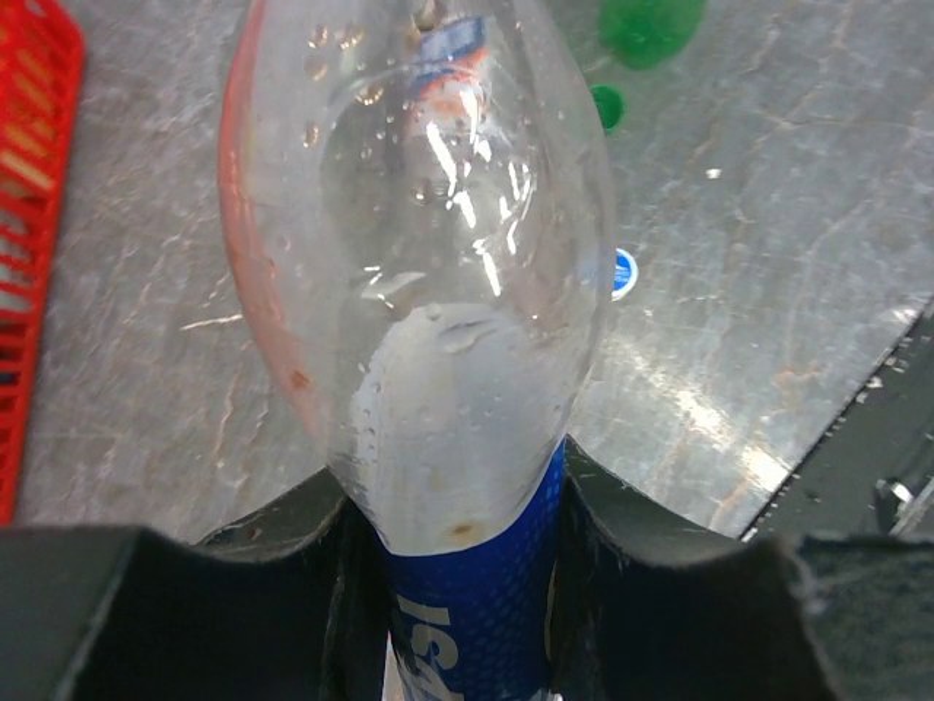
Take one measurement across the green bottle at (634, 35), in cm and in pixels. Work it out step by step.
True span ≈ 5.4 cm
Edge pixels: (600, 35), (691, 35)
Apparent span = 691 - 600 = 91 px
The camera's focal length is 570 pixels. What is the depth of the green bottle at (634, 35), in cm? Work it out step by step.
Distance from the camera = focal length * true span / apparent span = 570 * 5.4 / 91 = 33.8 cm
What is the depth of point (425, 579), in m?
0.08
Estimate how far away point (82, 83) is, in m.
0.37
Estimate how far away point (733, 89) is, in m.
0.36
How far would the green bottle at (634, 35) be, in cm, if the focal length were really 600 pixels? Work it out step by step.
Distance from the camera = focal length * true span / apparent span = 600 * 5.4 / 91 = 35.6 cm
